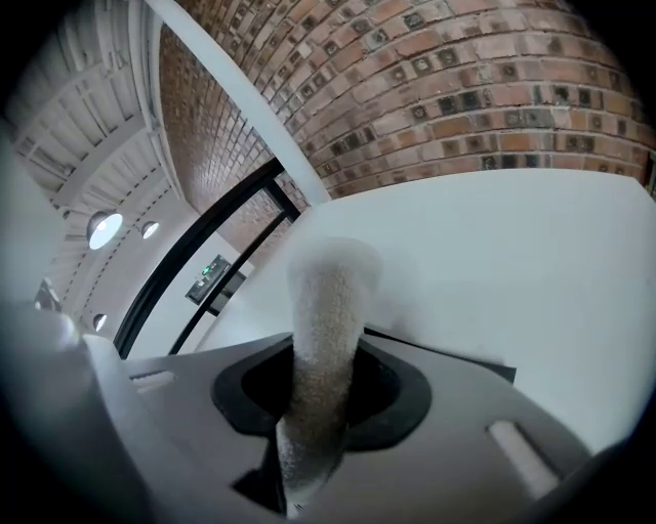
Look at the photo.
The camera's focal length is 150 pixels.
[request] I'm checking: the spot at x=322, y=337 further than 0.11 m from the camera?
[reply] No.
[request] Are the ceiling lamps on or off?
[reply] switched on
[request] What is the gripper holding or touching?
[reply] It seems to have a pale, fuzzy, rod-like object between its jaws, but what that object is isn't clear.
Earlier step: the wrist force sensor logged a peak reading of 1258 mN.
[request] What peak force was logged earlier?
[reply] The peak force logged was 1258 mN.
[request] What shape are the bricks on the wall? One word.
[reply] Rectangular
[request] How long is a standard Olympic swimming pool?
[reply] A standard Olympic swimming pool is 50 metres long.
